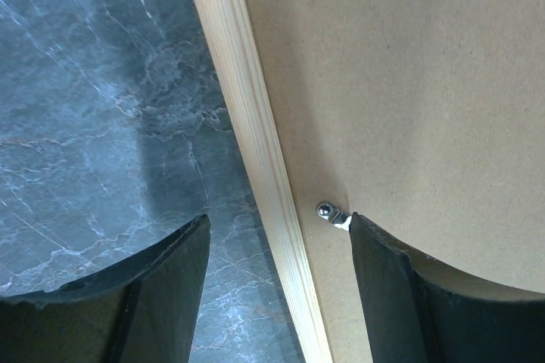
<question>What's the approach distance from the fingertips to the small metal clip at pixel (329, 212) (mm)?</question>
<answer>Approx. 13 mm</answer>
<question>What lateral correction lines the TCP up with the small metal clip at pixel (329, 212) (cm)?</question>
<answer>Right by 2.5 cm</answer>
